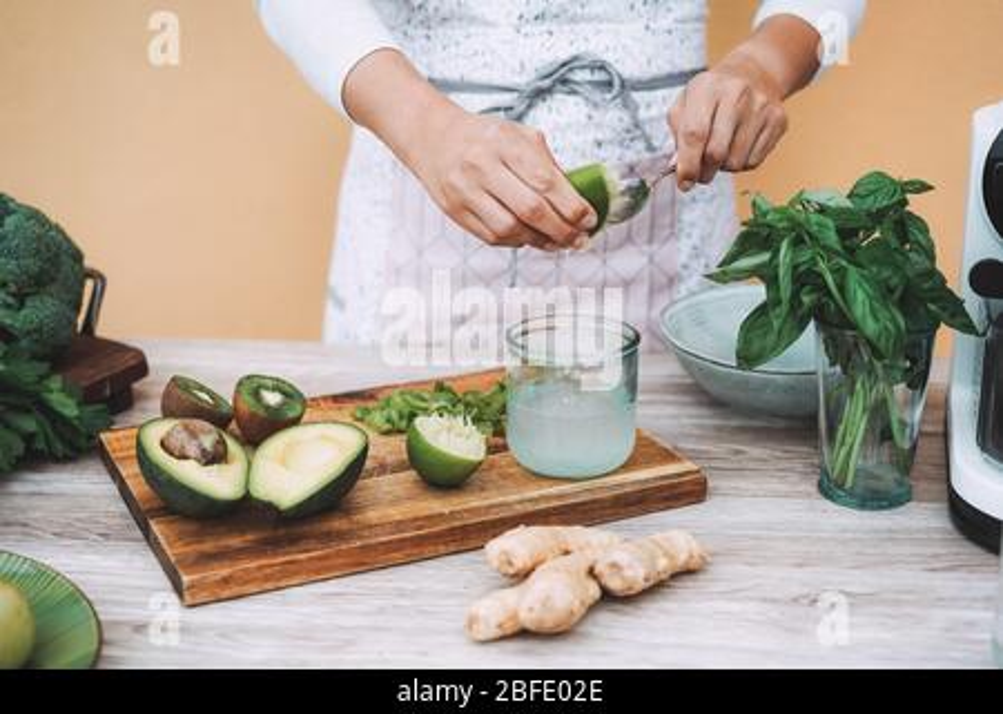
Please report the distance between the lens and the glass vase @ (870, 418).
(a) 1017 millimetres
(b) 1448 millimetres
b

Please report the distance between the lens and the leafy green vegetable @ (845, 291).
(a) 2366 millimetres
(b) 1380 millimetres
b

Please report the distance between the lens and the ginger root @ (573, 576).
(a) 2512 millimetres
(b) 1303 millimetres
b

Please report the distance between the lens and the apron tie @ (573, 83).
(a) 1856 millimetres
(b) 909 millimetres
a

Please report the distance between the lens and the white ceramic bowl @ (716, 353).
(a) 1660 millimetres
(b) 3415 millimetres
a

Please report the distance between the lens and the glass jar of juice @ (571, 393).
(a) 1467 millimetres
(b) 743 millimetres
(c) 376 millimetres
a

